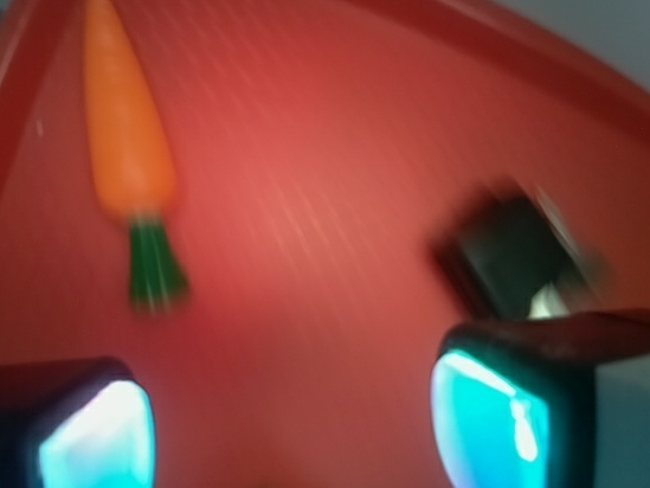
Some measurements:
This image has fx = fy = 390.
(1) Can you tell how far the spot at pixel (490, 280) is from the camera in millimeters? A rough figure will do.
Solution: In this image, the depth of the spot at pixel (490, 280) is roughly 171 millimeters.
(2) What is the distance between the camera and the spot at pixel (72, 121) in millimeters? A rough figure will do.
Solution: In this image, the depth of the spot at pixel (72, 121) is roughly 150 millimeters.
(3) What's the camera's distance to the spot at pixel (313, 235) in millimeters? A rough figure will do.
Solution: The spot at pixel (313, 235) sits 169 millimeters from the camera.
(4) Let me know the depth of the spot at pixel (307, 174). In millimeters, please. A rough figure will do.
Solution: From the viewpoint of this photo, the spot at pixel (307, 174) is 169 millimeters away.
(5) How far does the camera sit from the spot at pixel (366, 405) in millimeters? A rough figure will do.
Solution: The spot at pixel (366, 405) has a depth from the camera of 172 millimeters.
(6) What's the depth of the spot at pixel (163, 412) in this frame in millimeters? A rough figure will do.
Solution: Relative to the camera, the spot at pixel (163, 412) sits at a depth of 154 millimeters.
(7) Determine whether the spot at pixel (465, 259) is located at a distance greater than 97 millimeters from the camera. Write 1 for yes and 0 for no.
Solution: 1
